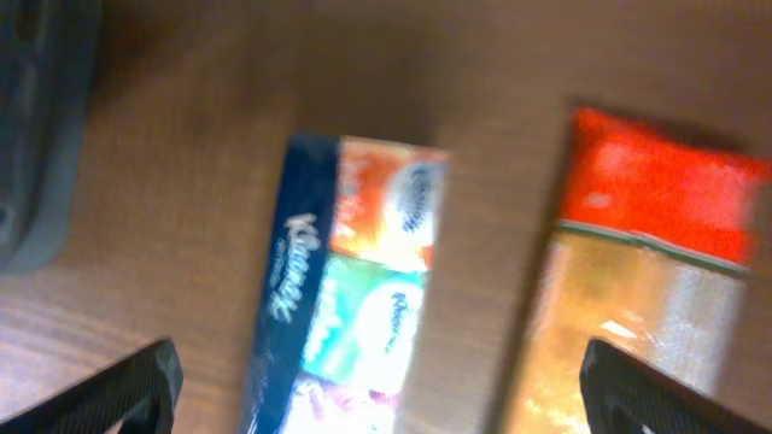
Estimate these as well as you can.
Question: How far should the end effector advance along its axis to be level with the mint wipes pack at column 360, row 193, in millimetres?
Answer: Roughly 81mm ahead of the tips.

